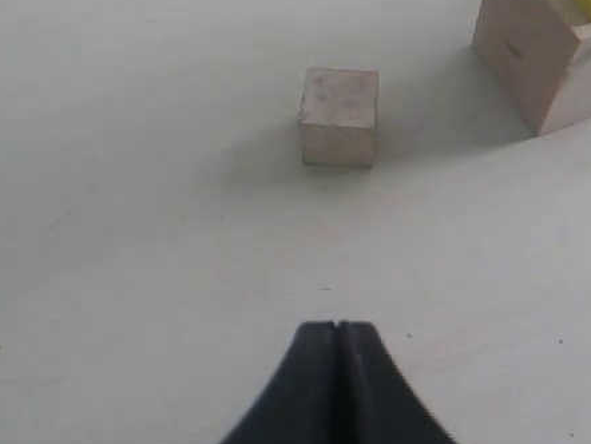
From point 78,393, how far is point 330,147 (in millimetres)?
174

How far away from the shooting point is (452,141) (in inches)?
14.69

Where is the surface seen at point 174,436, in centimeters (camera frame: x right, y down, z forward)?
(-5.5, 9.8, 31.0)

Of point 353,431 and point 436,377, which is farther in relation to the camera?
point 436,377

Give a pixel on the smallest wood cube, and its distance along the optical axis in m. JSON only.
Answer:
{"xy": [341, 115], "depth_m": 0.340}

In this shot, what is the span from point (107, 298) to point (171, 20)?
19.2 cm

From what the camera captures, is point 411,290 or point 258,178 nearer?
point 411,290

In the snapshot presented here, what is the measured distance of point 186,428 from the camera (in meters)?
0.311

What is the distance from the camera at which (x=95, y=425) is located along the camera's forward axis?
31.5 cm

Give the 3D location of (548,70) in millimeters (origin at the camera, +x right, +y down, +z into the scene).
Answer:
(132, -79, 335)

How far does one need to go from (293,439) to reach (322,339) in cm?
2.9

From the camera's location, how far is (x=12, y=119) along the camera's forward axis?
1.318ft

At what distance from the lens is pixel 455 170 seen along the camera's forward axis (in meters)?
0.364

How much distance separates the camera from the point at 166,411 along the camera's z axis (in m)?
0.316

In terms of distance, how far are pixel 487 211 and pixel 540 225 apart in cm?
2.8

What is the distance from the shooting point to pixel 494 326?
321 mm

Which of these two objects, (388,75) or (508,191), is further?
(388,75)

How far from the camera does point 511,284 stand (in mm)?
331
